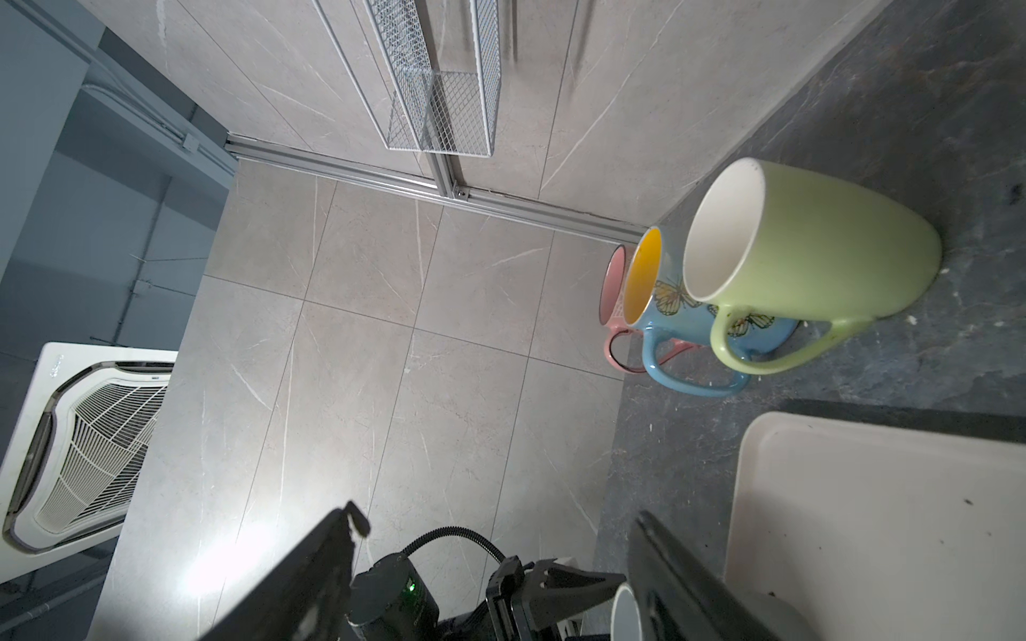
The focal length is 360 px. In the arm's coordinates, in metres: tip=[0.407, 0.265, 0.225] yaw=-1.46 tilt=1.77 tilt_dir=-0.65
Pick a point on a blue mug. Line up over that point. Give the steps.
Blue mug: at (664, 312)
Spot straight below the gripper: right of the image
Error right in the image ≈ 0.149 m, ignoring height (the point only appears left of the landing spot because of the viewpoint)
Error up in the image ≈ 0.166 m
Image right, in the arm's axes = (cos(yaw), sin(yaw)) = (cos(-1.46), sin(-1.46)) = (0.111, -0.994)
Image up, in the arm's axes = (-sin(yaw), cos(yaw)) = (0.994, 0.111)
Move = error right × image right + error up × image up = 0.149 × (0.111, -0.994) + 0.166 × (0.994, 0.111) = (0.182, -0.130) m
New position = tip + move = (0.407, 0.265) + (0.182, -0.130) = (0.589, 0.135) m
Distance to move = √(0.182² + (-0.130)²) = 0.224 m
Lined up before moving (within 0.02 m)? 0.224 ≥ 0.02, so no
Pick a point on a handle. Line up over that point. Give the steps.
Handle: at (846, 328)
Spot straight below the gripper: right of the image
Error right in the image ≈ 0.138 m, ignoring height (the point only appears left of the landing spot because of the viewpoint)
Error up in the image ≈ 0.098 m
Image right, in the arm's axes = (cos(yaw), sin(yaw)) = (cos(-1.46), sin(-1.46)) = (0.111, -0.994)
Image up, in the arm's axes = (-sin(yaw), cos(yaw)) = (0.994, 0.111)
Move = error right × image right + error up × image up = 0.138 × (0.111, -0.994) + 0.098 × (0.994, 0.111) = (0.113, -0.126) m
New position = tip + move = (0.407, 0.265) + (0.113, -0.126) = (0.520, 0.139) m
Distance to move = √(0.113² + (-0.126)²) = 0.169 m
Lined up before moving (within 0.02 m)? 0.169 ≥ 0.02, so no
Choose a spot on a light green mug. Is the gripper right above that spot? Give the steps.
Light green mug: at (799, 245)
Spot straight below the gripper: right of the image
Error right in the image ≈ 0.154 m, ignoring height (the point only appears left of the landing spot because of the viewpoint)
Error up in the image ≈ 0.060 m
Image right, in the arm's axes = (cos(yaw), sin(yaw)) = (cos(-1.46), sin(-1.46)) = (0.111, -0.994)
Image up, in the arm's axes = (-sin(yaw), cos(yaw)) = (0.994, 0.111)
Move = error right × image right + error up × image up = 0.154 × (0.111, -0.994) + 0.060 × (0.994, 0.111) = (0.077, -0.146) m
New position = tip + move = (0.407, 0.265) + (0.077, -0.146) = (0.484, 0.119) m
Distance to move = √(0.077² + (-0.146)²) = 0.165 m
Lined up (within 0.02 m)? 0.165 ≥ 0.02, so no
